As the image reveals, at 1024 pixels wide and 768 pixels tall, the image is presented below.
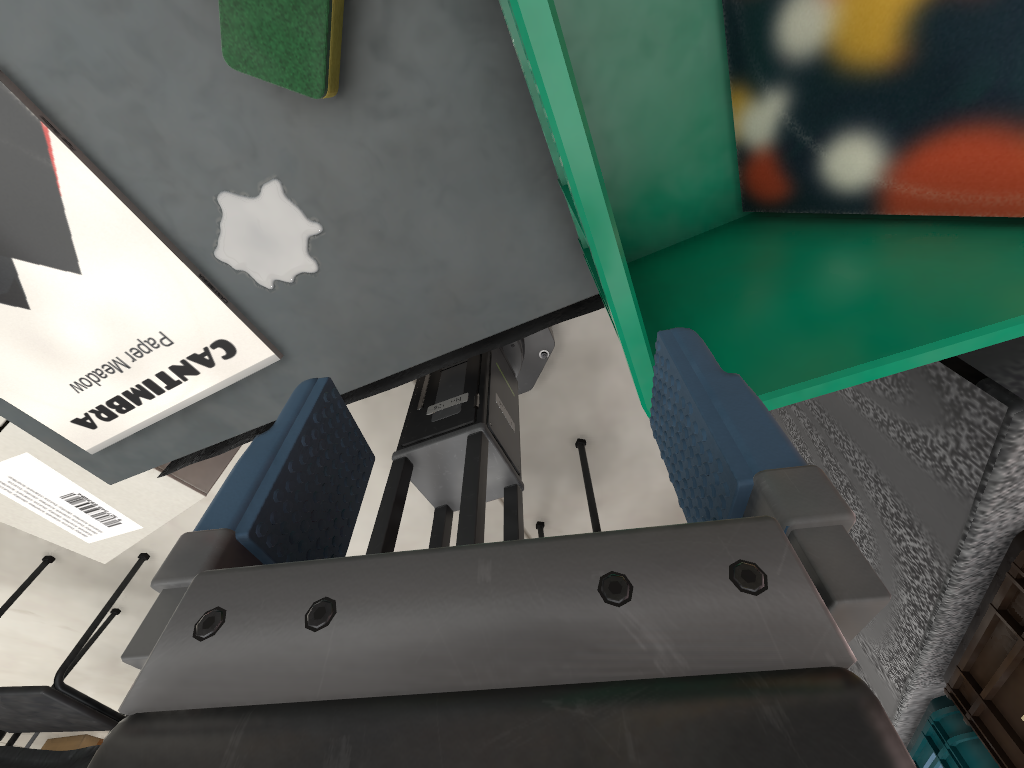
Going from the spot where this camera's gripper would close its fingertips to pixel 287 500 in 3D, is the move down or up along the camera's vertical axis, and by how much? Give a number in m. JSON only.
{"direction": "down", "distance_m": 0.022}

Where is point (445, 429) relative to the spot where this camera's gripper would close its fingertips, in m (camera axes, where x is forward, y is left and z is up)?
(0.539, 0.103, -0.068)

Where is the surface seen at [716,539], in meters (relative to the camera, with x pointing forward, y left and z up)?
(0.061, -0.030, -0.023)

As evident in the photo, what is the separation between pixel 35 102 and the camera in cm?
31.0

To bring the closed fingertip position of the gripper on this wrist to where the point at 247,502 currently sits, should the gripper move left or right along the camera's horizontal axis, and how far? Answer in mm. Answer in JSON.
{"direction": "left", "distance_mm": 53}

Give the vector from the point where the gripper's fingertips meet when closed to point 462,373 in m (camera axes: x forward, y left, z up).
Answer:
(0.649, 0.089, 0.025)

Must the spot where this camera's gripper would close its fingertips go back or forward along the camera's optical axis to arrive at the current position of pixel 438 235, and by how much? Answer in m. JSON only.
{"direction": "forward", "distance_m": 0.241}

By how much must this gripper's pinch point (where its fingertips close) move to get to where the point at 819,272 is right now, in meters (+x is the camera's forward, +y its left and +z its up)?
(0.135, -0.201, 0.077)

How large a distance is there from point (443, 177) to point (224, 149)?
17.3 centimetres

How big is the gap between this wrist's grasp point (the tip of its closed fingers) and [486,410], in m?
0.560

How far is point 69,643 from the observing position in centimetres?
212.5

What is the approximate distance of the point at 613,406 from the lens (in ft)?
3.985

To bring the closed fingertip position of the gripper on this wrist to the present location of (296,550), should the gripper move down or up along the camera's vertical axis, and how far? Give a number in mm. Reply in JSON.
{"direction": "down", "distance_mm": 34}

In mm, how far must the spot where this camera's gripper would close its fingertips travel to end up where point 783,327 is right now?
201

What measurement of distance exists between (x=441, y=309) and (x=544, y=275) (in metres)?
0.108

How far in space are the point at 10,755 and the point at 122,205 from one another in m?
2.235

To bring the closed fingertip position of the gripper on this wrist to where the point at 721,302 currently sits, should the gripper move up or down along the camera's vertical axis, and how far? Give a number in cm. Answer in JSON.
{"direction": "up", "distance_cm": 6.1}

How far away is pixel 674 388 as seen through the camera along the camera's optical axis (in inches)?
4.17

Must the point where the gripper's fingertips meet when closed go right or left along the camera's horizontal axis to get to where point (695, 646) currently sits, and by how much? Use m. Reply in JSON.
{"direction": "right", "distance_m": 0.027}

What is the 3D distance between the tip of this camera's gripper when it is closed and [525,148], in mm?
279
